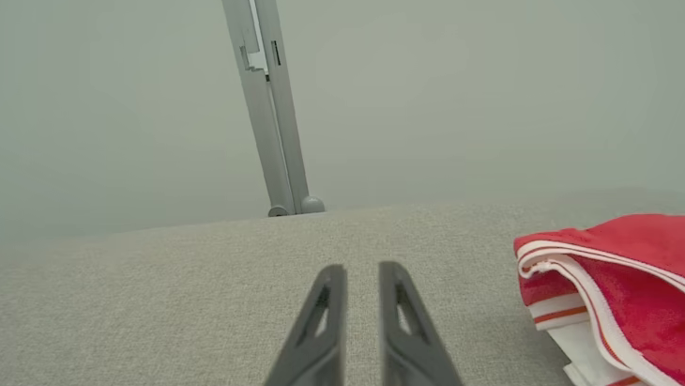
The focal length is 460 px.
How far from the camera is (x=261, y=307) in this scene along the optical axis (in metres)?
0.349

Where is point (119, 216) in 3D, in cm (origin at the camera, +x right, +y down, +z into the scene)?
(-40.7, 4.5, 84.5)

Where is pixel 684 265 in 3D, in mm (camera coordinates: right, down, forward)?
(182, 38, 239)

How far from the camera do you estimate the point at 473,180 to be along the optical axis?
2.622 ft

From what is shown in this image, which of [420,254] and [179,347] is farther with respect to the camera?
[420,254]

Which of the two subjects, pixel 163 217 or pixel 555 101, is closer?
pixel 555 101

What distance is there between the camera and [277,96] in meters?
0.756

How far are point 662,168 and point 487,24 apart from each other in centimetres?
39.1

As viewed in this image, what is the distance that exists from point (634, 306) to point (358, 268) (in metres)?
0.203

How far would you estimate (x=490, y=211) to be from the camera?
1.515ft

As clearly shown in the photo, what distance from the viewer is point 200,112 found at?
759 millimetres

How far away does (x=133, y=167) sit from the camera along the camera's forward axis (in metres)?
0.803

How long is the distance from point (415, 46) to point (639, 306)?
0.555 meters

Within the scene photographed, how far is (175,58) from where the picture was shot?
72.7cm

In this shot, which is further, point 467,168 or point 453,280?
point 467,168

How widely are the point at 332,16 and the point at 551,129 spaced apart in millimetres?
387

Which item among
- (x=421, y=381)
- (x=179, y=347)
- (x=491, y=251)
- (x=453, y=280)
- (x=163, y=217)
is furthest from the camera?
(x=163, y=217)

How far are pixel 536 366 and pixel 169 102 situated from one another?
671 millimetres

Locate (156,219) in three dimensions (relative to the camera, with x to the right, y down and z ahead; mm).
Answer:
(-339, 50, 843)

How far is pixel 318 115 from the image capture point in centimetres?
76.7

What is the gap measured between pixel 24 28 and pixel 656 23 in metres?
0.934

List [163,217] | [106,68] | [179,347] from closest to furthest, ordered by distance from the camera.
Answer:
[179,347]
[106,68]
[163,217]

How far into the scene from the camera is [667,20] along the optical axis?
680 mm
